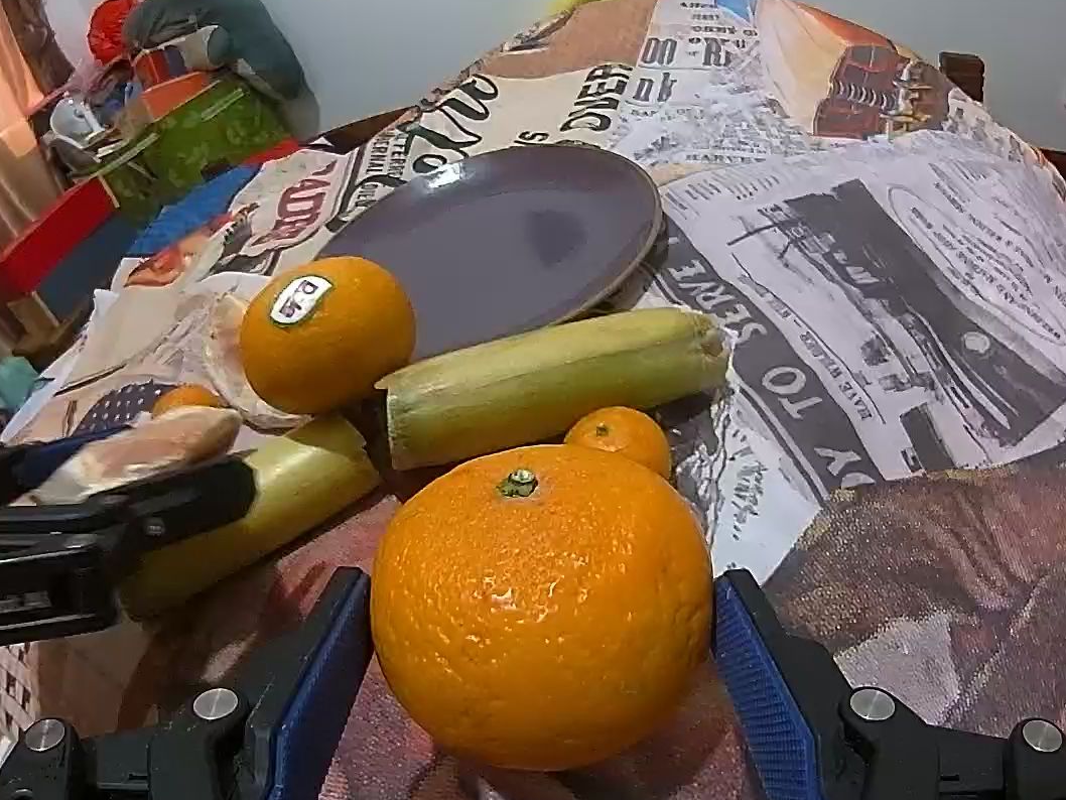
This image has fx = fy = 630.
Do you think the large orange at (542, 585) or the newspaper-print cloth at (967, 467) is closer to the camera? The large orange, by the look of it.
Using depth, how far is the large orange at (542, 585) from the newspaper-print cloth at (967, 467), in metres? Around 0.172 m.
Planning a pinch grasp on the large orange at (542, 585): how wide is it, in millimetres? 59 mm, roughly.
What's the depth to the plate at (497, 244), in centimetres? Depth: 32.2 cm.
